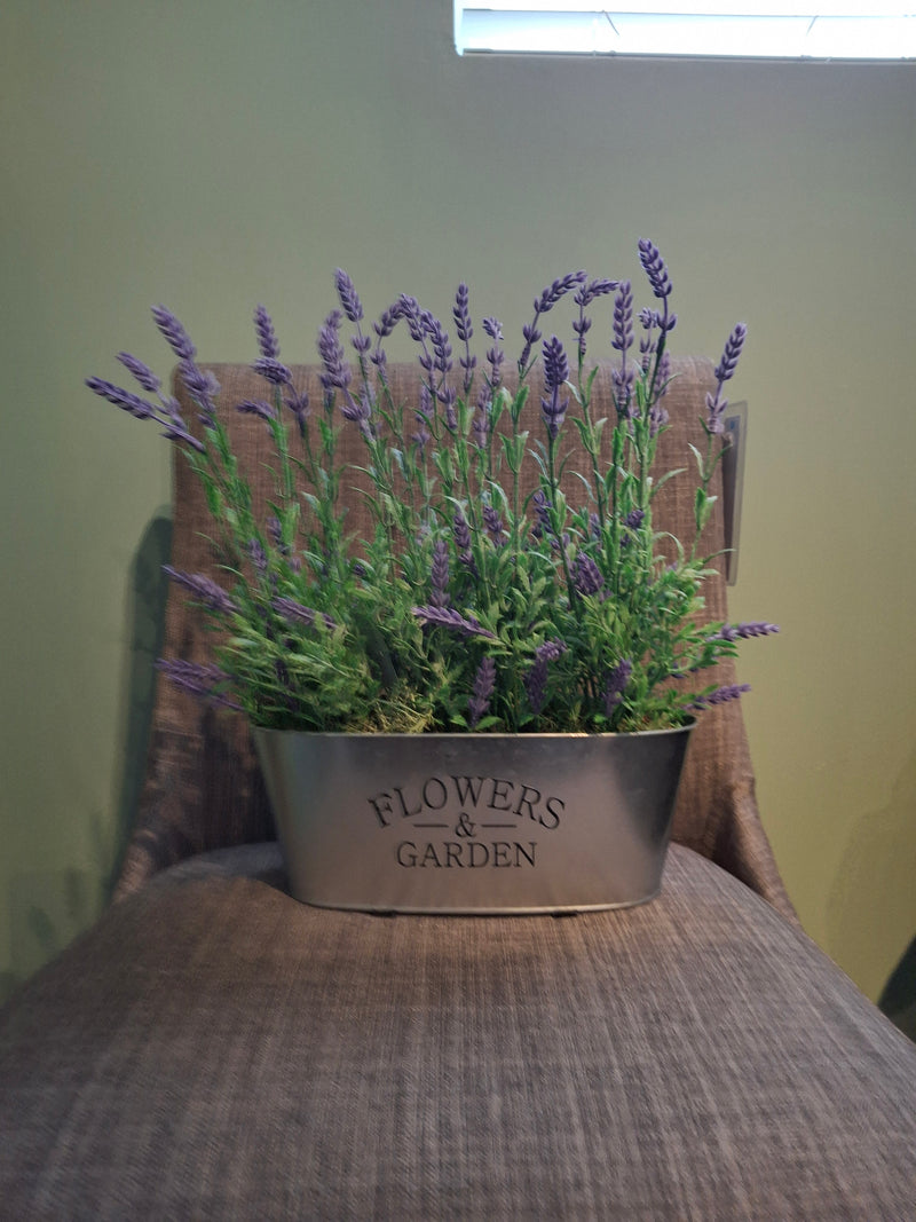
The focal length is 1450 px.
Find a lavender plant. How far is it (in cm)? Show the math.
Location: (453, 529)
Edges: (87, 383), (697, 539)
Apparent size = √((697 - 87)² + (539 - 383)²) = 630 px
Actual size ≈ 39.2 cm
Distance from the camera = focal length · actual size / apparent size = 1450 · 39.2 / 630 = 90.2 cm
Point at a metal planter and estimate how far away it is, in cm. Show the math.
Location: (474, 818)
Edges: (276, 818), (669, 821)
Apparent size = √((669 - 276)² + (821 - 818)²) = 393 px
Actual size ≈ 24.1 cm
Distance from the camera = focal length · actual size / apparent size = 1450 · 24.1 / 393 = 88.9 cm
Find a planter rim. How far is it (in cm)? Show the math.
Location: (474, 734)
Edges: (254, 731), (694, 724)
Apparent size = √((694 - 254)² + (731 - 724)²) = 440 px
Actual size ≈ 26.6 cm
Distance from the camera = focal length · actual size / apparent size = 1450 · 26.6 / 440 = 87.7 cm
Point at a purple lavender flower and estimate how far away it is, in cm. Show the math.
Location: (147, 411)
Edges: (87, 378), (204, 448)
Apparent size = √((204 - 87)² + (448 - 378)²) = 136 px
Actual size ≈ 8.1 cm
Distance from the camera = focal length · actual size / apparent size = 1450 · 8.1 / 136 = 86.4 cm
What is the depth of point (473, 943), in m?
0.869
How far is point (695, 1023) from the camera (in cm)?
79.2
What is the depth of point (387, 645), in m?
0.902
